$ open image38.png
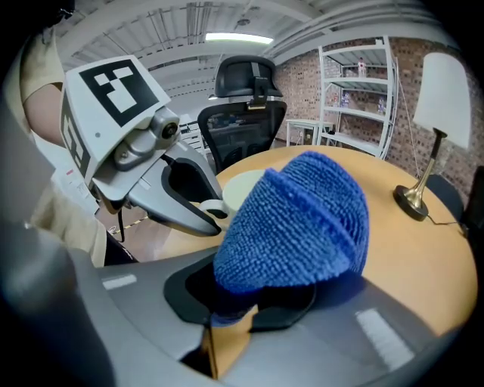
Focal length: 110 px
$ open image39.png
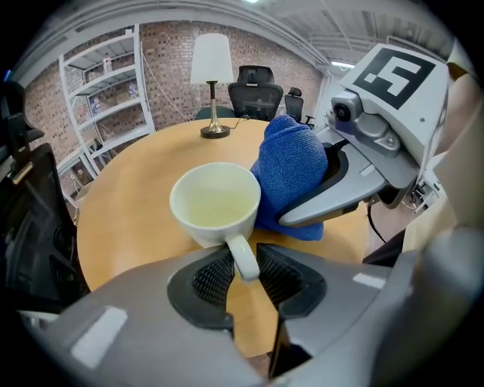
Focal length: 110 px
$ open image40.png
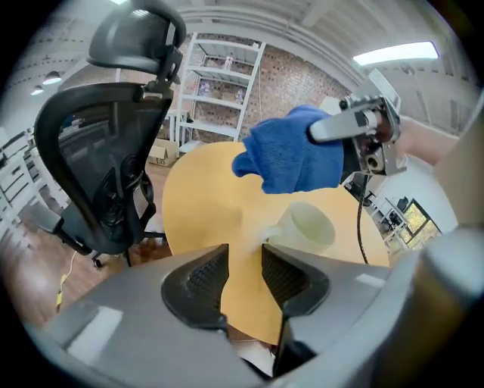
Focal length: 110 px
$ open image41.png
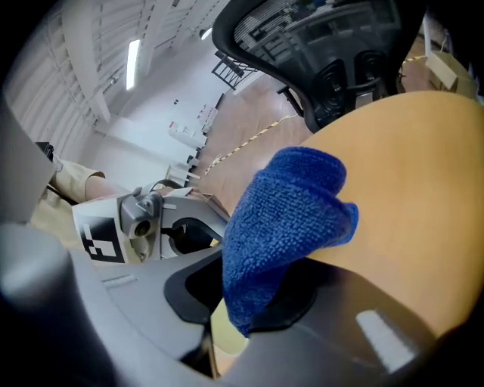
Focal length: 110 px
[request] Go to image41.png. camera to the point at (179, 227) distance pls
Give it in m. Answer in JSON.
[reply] {"estimate_m": 0.123}
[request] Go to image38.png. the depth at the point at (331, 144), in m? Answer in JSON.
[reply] {"estimate_m": 1.804}
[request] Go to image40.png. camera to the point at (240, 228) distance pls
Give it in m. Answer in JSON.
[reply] {"estimate_m": 0.217}
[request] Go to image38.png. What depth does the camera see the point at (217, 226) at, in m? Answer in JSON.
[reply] {"estimate_m": 0.126}
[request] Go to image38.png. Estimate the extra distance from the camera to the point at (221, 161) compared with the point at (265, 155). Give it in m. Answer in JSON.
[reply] {"estimate_m": 0.249}
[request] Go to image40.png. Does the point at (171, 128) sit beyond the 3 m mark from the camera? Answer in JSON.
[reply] {"estimate": false}
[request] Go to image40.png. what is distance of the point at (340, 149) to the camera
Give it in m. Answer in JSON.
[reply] {"estimate_m": 0.114}
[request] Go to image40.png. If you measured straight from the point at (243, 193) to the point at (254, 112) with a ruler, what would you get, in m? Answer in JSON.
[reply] {"estimate_m": 2.161}
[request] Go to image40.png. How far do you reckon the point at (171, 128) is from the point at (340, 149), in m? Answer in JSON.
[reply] {"estimate_m": 2.159}
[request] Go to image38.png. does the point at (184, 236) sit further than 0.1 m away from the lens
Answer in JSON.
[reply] {"estimate": true}
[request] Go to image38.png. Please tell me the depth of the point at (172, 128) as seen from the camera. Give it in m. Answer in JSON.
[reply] {"estimate_m": 0.091}
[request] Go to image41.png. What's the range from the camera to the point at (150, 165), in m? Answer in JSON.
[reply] {"estimate_m": 2.480}
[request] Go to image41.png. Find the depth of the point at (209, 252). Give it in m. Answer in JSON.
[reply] {"estimate_m": 0.088}
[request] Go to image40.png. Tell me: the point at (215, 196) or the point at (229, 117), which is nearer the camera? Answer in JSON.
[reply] {"estimate": "point at (215, 196)"}
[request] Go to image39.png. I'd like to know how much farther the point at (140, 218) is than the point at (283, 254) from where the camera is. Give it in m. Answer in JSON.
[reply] {"estimate_m": 0.095}
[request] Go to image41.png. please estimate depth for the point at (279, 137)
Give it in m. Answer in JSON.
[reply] {"estimate_m": 1.215}
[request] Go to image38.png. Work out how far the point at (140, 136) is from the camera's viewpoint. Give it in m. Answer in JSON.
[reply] {"estimate_m": 0.071}
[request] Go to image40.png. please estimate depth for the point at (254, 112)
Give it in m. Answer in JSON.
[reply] {"estimate_m": 1.877}
